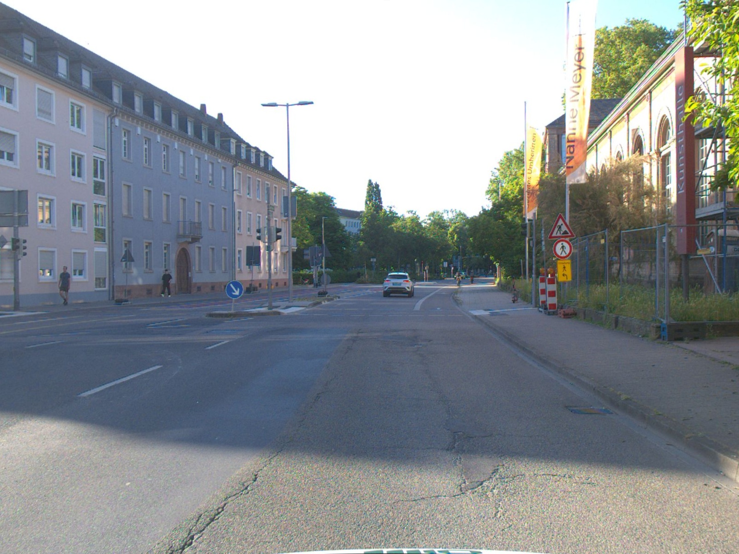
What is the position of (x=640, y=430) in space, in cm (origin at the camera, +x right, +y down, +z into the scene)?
(276, 149, 754)

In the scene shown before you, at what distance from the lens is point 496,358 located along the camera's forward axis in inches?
538

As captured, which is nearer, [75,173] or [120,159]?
[75,173]

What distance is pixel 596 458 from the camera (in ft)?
20.9

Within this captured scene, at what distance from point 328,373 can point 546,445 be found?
5013 millimetres

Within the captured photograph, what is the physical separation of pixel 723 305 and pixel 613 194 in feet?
36.6

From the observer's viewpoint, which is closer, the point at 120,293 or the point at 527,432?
the point at 527,432

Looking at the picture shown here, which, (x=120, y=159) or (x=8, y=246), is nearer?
(x=8, y=246)

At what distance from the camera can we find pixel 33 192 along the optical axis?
1497 inches

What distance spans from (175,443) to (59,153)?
3774 cm

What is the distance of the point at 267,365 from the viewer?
12.3 meters

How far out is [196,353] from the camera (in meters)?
14.3

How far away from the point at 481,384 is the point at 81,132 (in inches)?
1509

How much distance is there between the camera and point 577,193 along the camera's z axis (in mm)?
27018

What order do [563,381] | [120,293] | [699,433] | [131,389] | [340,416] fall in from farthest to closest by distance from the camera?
[120,293] > [563,381] > [131,389] > [340,416] > [699,433]

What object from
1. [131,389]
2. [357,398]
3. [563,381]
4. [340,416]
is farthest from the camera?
[563,381]

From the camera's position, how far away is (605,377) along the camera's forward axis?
33.2 ft

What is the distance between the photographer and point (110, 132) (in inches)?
1809

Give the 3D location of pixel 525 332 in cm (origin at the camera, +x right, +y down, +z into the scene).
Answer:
(362, 123, 1724)

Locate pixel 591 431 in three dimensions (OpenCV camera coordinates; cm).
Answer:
(221, 147, 738)

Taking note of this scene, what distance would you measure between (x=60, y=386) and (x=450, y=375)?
5471mm

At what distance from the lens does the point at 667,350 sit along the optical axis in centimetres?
1268

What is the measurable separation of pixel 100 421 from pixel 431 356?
23.5 ft
